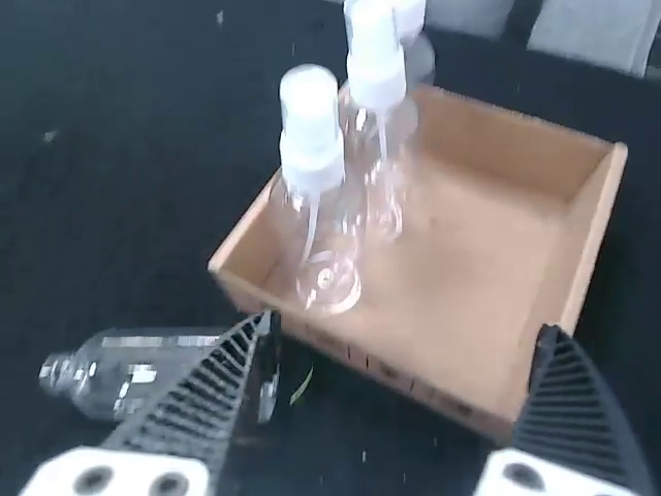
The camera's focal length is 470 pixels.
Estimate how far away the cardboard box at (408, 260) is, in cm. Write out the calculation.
True span: about 15.8 cm
Edges: (355, 367), (488, 105)
Span in pixels = sqrt((488 - 355)^2 + (367 - 105)^2) = 294 px
Depth = focal length * true span / span in pixels = 470 * 15.8 / 294 = 25.3 cm
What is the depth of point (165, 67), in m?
0.344
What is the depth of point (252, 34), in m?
0.356
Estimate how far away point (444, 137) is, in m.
0.285
